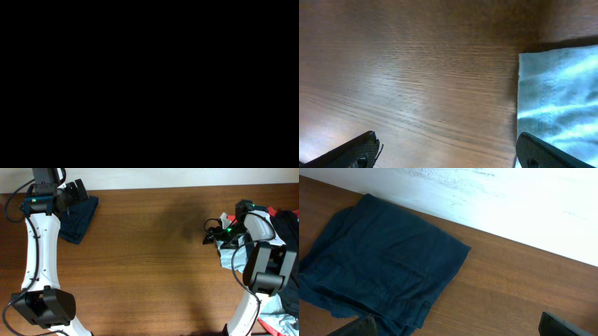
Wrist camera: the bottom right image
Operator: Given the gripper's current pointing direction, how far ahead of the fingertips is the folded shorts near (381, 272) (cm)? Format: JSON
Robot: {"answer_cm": 22.2}
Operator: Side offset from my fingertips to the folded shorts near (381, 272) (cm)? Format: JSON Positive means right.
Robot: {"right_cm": -15.6}
